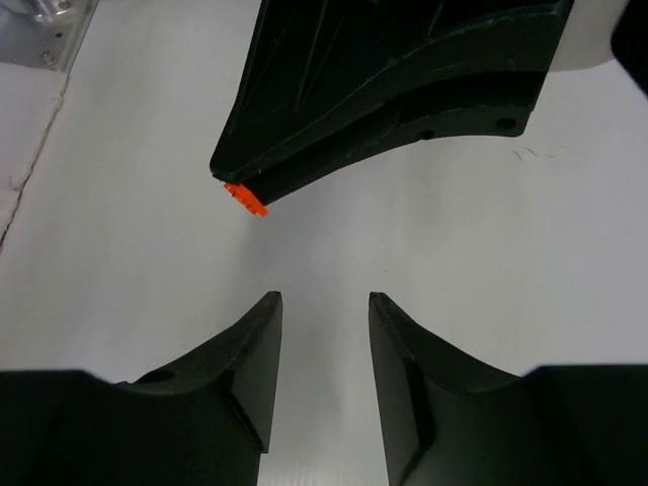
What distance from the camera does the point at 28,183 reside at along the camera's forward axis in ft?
1.15

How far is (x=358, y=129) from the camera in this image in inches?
6.07

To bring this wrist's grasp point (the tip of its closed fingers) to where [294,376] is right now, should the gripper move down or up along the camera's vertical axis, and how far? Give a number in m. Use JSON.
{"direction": "down", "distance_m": 0.084}

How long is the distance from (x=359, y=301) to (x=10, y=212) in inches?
12.24

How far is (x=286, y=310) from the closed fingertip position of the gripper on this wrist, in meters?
0.20

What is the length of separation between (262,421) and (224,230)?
10.46 inches

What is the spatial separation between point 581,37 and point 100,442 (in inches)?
6.83

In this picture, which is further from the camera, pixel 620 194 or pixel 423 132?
pixel 620 194

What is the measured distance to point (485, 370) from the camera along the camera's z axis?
80 mm

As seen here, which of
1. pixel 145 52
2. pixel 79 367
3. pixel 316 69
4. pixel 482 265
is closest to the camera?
pixel 316 69

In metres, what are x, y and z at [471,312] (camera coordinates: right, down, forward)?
(0.127, 0.058, 0.361)

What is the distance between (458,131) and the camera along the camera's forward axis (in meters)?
0.17

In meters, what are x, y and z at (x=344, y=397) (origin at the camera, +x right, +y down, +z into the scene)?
(0.011, 0.123, 0.326)

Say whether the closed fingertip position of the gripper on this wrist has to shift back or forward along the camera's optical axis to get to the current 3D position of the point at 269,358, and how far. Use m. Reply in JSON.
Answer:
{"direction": "back", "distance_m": 0.023}

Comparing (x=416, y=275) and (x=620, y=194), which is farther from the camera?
(x=620, y=194)

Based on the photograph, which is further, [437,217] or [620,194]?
[620,194]

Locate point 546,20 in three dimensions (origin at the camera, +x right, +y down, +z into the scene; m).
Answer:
(0.063, -0.067, 0.116)

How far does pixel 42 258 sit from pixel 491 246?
15.83 inches

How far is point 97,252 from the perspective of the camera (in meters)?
0.34

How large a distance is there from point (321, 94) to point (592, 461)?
0.13m

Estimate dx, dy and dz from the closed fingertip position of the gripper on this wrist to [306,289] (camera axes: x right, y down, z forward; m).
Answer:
(-0.019, 0.014, 0.201)

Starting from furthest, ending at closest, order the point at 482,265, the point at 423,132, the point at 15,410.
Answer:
1. the point at 482,265
2. the point at 423,132
3. the point at 15,410

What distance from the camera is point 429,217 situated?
1.263 feet

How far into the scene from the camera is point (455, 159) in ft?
1.34

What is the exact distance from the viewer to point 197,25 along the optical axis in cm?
42.5

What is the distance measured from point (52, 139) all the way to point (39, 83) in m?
0.06

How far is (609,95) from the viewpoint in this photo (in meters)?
0.46
